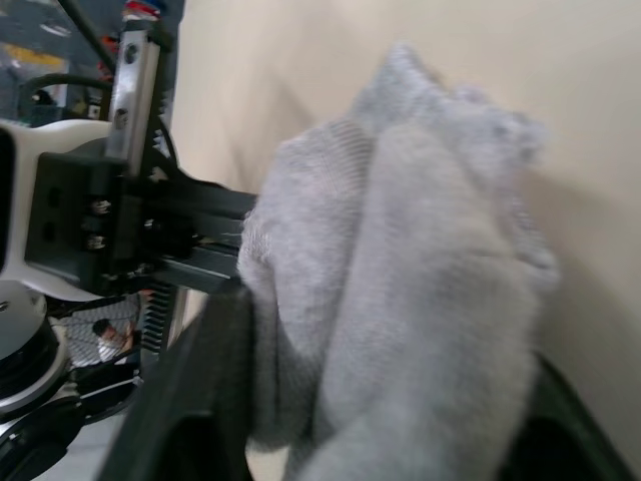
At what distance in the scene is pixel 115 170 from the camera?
5.05 inches

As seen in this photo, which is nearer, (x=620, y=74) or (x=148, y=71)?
(x=620, y=74)

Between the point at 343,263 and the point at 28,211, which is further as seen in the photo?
the point at 28,211

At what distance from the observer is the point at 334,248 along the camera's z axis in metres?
0.073

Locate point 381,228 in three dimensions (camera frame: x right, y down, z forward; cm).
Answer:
(1.0, -0.1, 6.7)

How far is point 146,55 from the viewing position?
0.128m

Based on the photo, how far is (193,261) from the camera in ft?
0.467

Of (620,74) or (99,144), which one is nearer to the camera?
(620,74)

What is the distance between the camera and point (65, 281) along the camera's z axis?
0.438 feet

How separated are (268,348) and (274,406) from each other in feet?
0.036

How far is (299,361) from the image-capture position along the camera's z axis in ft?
0.239

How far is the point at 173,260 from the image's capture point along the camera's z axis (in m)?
0.145

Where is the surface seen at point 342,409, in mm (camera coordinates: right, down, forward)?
(4, 30, 67)

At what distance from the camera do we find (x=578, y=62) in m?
0.074

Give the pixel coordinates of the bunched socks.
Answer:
[402, 290]

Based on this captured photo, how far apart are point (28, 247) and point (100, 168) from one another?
39 millimetres

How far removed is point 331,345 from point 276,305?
14 mm

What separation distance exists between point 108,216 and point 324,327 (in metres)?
0.095
